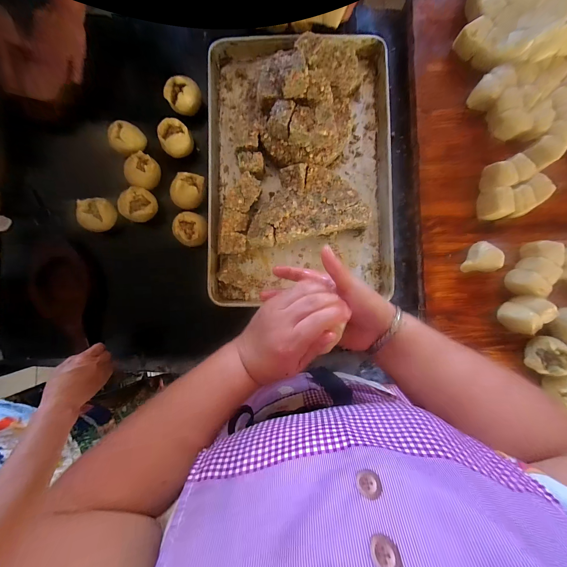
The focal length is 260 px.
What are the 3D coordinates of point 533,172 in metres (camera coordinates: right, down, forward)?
(0.509, -0.226, 0.523)

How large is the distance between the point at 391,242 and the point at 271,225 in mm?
263

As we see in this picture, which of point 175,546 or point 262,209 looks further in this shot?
point 262,209

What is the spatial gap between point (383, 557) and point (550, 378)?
0.62 m

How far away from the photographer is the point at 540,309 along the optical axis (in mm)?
507

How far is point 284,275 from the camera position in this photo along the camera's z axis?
35.8 centimetres

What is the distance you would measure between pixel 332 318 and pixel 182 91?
24.89 inches

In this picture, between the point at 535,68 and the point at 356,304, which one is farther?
the point at 535,68

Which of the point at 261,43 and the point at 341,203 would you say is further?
the point at 261,43

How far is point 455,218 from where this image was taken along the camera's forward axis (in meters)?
0.58

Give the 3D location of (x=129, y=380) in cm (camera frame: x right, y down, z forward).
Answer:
(-61.1, 38.7, 102.3)

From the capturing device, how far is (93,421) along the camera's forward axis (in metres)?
0.58

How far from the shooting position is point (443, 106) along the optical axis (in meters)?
0.57

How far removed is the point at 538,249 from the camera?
1.746ft

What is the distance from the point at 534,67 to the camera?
1.796 ft

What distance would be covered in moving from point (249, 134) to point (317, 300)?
47.4cm

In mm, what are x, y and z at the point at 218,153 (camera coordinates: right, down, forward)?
(-155, -310, 616)

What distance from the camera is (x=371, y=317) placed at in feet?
0.97

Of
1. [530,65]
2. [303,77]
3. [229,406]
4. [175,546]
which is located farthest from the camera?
[530,65]

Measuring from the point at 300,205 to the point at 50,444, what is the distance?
0.59 meters

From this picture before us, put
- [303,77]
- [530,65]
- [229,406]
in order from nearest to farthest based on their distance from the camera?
1. [229,406]
2. [303,77]
3. [530,65]

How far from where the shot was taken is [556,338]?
1.683ft

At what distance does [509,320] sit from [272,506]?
0.61m
